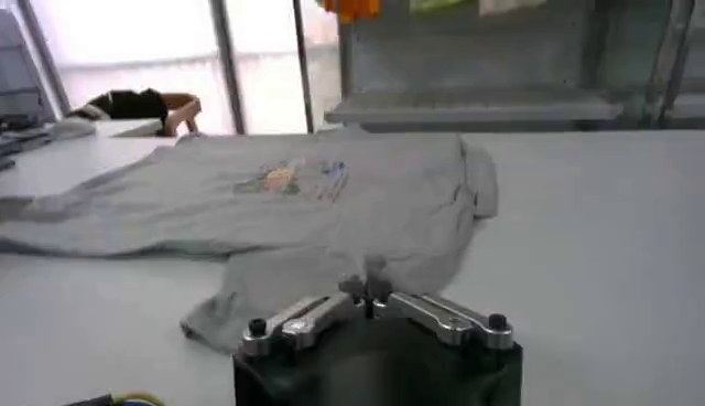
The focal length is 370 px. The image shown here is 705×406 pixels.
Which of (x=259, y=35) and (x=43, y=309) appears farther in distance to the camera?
(x=259, y=35)

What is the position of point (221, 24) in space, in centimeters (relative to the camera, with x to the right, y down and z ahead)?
(-67.8, -93.0, 182.2)

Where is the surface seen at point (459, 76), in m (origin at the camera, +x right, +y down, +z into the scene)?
(0.411, -0.530, 1.448)

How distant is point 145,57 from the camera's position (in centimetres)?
202.3

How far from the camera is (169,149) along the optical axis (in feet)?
2.263

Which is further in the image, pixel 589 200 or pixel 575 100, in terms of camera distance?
pixel 575 100

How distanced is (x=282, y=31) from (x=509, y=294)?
1.821 meters

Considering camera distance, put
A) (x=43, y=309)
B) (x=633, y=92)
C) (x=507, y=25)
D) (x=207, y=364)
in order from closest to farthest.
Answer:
1. (x=207, y=364)
2. (x=43, y=309)
3. (x=633, y=92)
4. (x=507, y=25)

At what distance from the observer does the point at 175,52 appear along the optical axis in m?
1.969

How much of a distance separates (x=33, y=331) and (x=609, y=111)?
131.4 cm

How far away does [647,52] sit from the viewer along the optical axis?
112.8 centimetres

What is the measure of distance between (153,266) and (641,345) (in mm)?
371

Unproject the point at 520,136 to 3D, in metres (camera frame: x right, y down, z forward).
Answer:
(0.279, -0.125, 0.618)

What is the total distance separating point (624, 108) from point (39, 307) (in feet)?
4.376

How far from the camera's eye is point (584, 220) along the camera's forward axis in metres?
0.349

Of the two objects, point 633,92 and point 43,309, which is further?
point 633,92

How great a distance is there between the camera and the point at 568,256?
29.6 cm

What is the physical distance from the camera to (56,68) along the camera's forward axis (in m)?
2.172

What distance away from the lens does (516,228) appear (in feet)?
1.126

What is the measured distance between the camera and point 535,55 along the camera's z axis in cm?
135.7

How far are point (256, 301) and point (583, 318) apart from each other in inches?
8.85

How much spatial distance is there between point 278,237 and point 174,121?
4.707 ft

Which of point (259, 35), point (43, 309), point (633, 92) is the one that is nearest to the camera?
point (43, 309)
